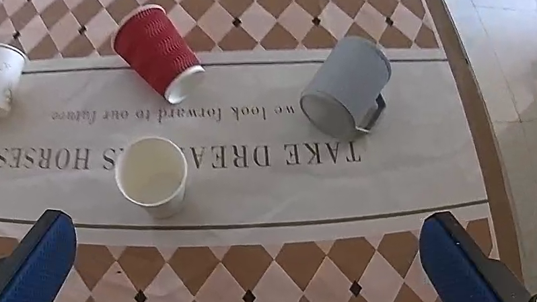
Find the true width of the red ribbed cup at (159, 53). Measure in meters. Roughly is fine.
0.08 meters wide.

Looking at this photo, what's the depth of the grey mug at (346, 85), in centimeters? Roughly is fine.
48 centimeters, roughly.

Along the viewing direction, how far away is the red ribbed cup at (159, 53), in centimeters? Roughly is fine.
Depth: 51 centimeters.

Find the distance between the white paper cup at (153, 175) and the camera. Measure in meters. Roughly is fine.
Roughly 0.47 meters from the viewpoint.

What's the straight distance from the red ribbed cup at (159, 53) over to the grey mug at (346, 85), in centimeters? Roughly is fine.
Roughly 23 centimeters in a straight line.

